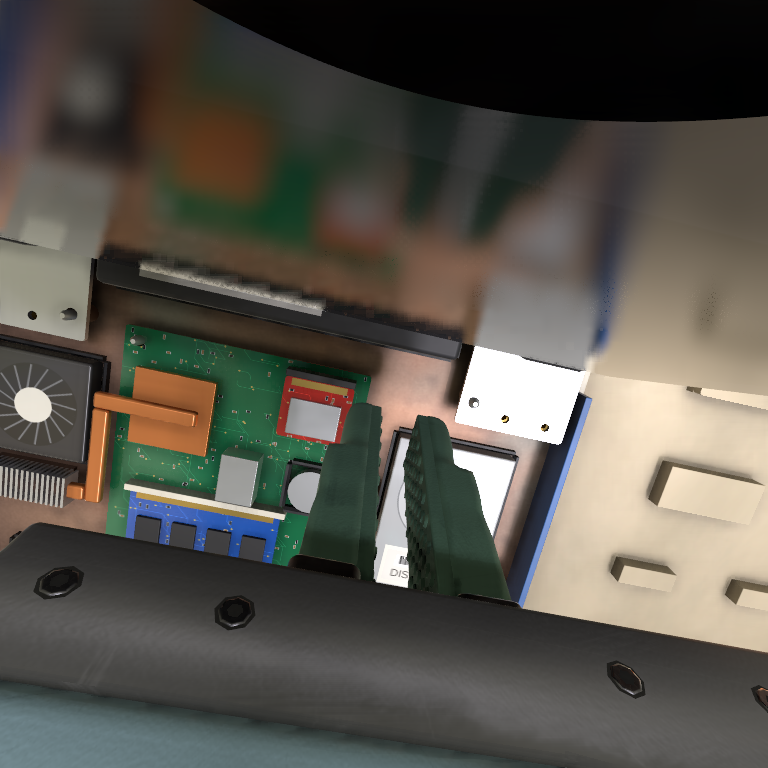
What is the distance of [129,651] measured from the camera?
0.047 m

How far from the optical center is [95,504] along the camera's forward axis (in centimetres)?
21.1

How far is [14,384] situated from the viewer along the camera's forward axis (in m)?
0.188

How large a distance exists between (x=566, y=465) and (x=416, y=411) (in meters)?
0.068

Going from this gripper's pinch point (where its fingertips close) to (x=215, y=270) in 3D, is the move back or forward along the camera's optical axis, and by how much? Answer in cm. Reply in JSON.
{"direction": "back", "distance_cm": 4.8}

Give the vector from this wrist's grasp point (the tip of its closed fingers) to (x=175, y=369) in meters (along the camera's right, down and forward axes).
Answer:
(-0.093, -0.024, 0.040)

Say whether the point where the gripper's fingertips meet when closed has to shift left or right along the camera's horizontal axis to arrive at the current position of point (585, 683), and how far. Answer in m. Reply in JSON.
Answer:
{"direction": "right", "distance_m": 0.022}

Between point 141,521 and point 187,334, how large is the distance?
3.44 inches

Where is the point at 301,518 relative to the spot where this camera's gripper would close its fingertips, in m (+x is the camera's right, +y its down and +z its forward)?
(-0.042, 0.046, 0.057)

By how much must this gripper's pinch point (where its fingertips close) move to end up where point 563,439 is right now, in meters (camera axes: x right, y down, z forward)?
(0.076, 0.007, 0.044)

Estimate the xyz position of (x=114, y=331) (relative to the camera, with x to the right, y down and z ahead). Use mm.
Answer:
(-117, -23, 193)

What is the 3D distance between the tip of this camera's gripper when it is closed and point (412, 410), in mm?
53

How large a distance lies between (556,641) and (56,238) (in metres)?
0.140

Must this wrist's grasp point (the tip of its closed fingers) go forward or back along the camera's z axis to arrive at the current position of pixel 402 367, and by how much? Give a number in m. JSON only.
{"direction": "forward", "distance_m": 0.047}

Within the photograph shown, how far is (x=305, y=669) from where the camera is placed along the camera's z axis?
0.050 m

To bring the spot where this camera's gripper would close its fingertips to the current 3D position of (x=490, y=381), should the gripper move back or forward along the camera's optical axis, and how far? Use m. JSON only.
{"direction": "forward", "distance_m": 0.036}

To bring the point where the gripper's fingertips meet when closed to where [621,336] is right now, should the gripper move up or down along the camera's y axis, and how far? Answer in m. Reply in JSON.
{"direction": "up", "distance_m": 0.024}

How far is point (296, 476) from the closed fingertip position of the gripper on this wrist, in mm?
67

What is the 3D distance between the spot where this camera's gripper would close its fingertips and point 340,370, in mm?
53

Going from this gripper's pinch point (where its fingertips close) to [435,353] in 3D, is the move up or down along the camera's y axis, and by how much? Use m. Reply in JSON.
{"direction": "up", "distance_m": 0.030}
